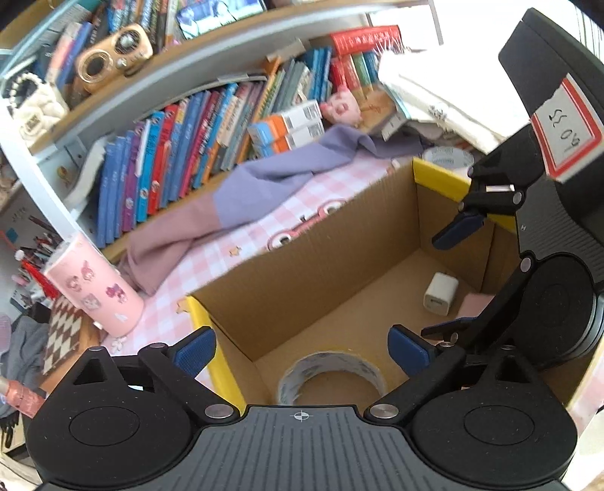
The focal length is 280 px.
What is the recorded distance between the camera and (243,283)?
0.224 m

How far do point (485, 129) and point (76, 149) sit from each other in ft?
2.968

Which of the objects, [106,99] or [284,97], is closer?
[106,99]

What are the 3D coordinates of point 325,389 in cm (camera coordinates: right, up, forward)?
(2.1, -11.8, 24.0)

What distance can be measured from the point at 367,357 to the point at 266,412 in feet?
0.692

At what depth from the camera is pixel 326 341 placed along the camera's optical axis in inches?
10.85

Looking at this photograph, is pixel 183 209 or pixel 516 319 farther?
pixel 183 209

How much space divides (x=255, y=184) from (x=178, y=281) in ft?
0.683

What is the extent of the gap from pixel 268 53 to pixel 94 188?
1.687 ft

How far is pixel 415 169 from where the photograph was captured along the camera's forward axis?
0.247 m

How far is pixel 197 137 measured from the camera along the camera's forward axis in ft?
1.658

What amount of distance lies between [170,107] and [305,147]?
0.941 ft

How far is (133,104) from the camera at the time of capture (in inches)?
20.39

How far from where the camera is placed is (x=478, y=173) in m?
0.159

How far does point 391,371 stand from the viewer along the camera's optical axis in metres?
0.234

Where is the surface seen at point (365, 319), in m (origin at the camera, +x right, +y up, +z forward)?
(0.064, -0.060, 0.280)

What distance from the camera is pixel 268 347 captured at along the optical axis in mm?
280

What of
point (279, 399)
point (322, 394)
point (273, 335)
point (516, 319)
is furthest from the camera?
point (273, 335)

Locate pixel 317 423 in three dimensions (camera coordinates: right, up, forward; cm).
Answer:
(0.3, -3.7, 5.7)

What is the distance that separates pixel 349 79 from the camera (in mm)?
589

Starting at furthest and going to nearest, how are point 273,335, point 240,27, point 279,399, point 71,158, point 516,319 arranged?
1. point 71,158
2. point 240,27
3. point 273,335
4. point 279,399
5. point 516,319

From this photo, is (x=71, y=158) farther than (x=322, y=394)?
Yes

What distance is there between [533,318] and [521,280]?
0.021 metres
